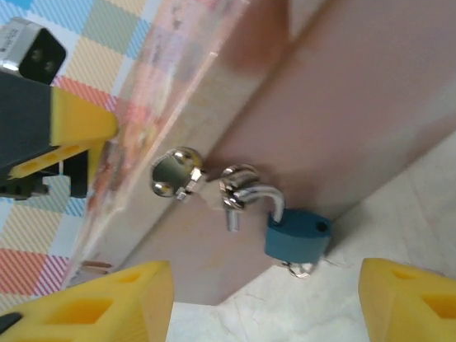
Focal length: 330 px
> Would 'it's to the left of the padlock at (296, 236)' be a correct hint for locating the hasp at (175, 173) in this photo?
yes
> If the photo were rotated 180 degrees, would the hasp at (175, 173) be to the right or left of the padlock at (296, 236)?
right
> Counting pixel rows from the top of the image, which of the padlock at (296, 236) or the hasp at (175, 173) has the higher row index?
the padlock
